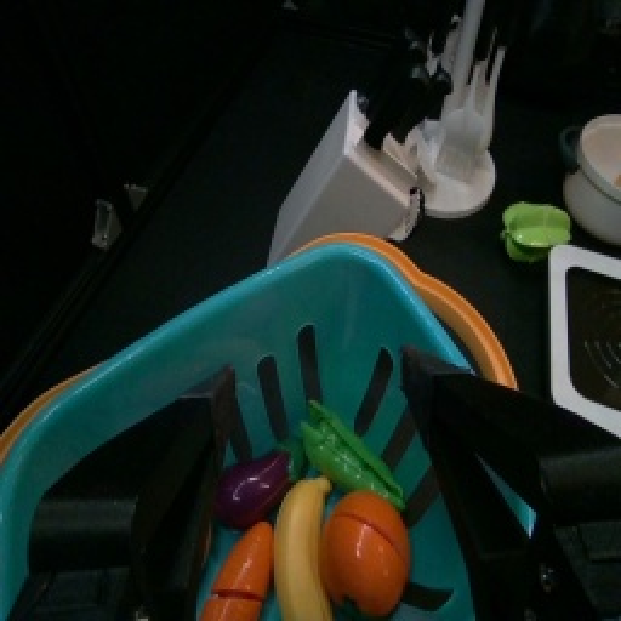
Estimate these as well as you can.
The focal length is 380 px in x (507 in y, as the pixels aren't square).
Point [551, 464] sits 7.3cm from the camera.
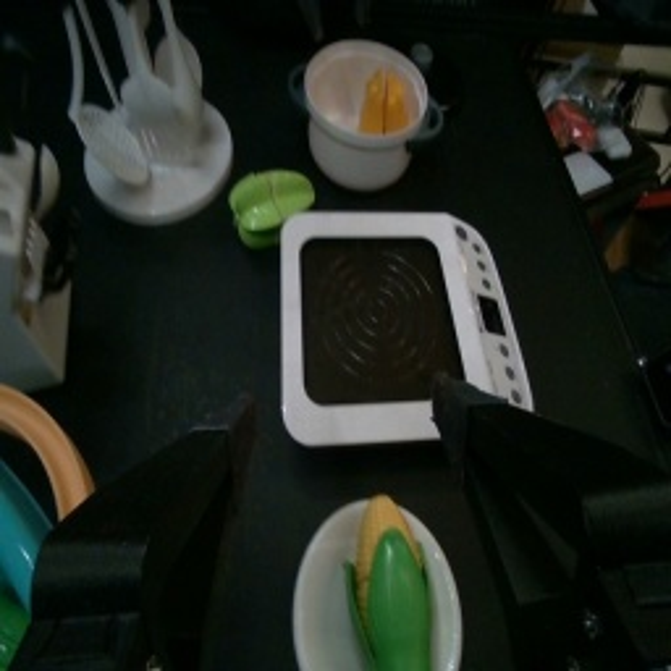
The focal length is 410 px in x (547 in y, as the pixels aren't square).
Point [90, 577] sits 6.8cm from the camera.
